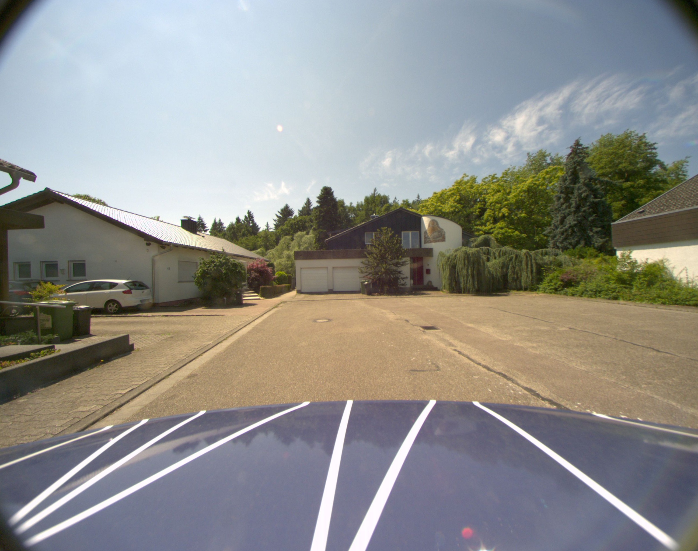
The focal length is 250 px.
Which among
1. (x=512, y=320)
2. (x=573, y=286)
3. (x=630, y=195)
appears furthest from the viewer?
(x=630, y=195)

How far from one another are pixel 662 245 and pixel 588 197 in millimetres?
19441

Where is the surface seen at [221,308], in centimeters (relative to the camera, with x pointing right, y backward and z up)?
(-710, -1347, -168)

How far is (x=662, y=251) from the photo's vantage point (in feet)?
40.8

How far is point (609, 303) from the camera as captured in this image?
11448 mm

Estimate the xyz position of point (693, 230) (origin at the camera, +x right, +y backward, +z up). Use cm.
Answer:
(1562, -1115, 218)

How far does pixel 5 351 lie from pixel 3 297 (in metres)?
3.28

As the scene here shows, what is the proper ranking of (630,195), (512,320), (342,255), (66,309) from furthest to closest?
(630,195) > (342,255) > (512,320) > (66,309)

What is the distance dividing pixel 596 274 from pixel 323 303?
1605 centimetres

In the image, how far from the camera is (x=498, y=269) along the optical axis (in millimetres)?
18425

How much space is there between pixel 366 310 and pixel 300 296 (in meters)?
9.09

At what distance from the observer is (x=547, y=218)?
38.0 m

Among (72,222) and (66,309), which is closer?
(66,309)

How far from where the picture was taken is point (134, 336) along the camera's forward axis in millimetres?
7532

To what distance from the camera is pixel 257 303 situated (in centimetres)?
1569

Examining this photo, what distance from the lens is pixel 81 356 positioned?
14.0 feet

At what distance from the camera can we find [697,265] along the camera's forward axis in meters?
11.2

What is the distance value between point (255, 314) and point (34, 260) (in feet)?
43.7

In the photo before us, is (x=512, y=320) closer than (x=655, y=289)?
Yes

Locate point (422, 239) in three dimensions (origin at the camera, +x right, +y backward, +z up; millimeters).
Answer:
(6502, -22096, 3535)

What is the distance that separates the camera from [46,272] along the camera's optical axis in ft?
44.5

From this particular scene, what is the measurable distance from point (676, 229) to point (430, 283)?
1304 centimetres

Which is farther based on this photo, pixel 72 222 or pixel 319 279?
pixel 319 279
